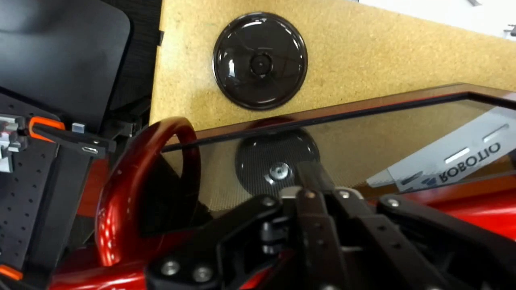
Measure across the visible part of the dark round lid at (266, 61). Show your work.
Actual size ≈ 12.2 cm
Endpoints: (213, 61), (307, 61)
Size in pixels = 307 − 213 = 94 px
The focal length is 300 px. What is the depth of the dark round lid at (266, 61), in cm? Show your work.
Depth = focal length × actual size ÷ size in pixels = 300 × 12.2 ÷ 94 = 38.9 cm
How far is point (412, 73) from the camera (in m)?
0.403
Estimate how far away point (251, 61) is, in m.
0.381
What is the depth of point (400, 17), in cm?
38.2
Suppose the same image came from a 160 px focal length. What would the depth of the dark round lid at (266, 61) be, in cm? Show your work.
Depth = focal length × actual size ÷ size in pixels = 160 × 12.2 ÷ 94 = 20.8 cm
